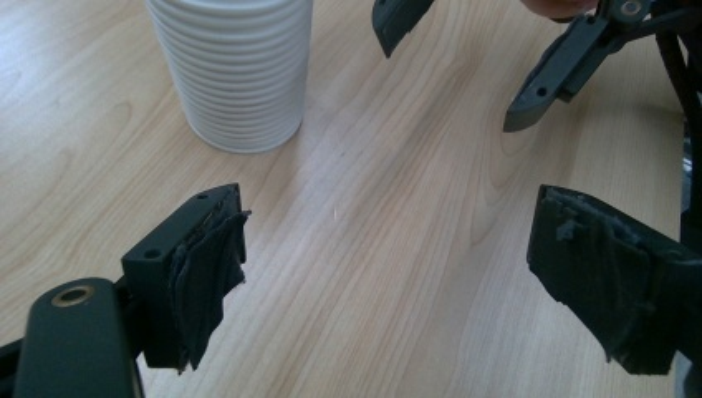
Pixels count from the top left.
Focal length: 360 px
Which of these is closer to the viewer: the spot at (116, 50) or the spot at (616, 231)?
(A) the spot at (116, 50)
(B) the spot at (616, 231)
(B) the spot at (616, 231)
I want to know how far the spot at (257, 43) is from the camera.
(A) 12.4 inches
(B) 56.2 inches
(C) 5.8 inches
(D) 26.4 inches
(C) 5.8 inches
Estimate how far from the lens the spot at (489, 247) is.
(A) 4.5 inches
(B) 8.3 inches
(B) 8.3 inches
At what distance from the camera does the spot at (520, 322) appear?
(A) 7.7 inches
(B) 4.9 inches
(A) 7.7 inches
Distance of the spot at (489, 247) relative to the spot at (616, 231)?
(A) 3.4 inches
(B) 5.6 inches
(B) 5.6 inches
